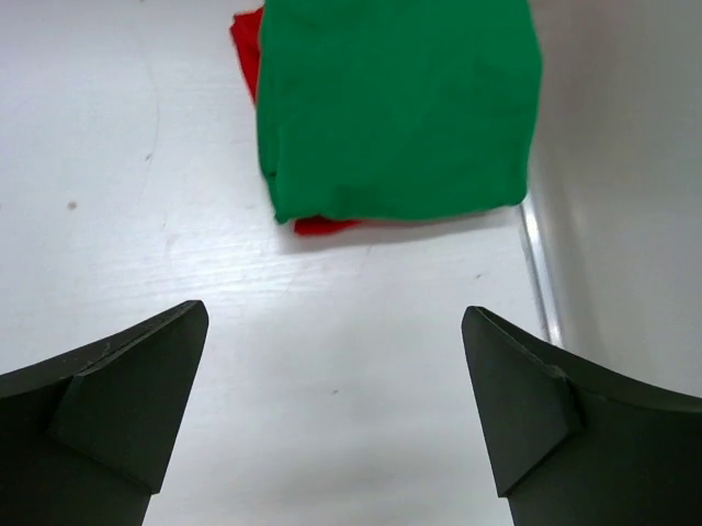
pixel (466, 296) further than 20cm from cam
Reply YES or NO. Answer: YES.
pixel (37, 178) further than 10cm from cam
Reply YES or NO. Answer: YES.
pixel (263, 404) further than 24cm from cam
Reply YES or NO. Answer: YES.
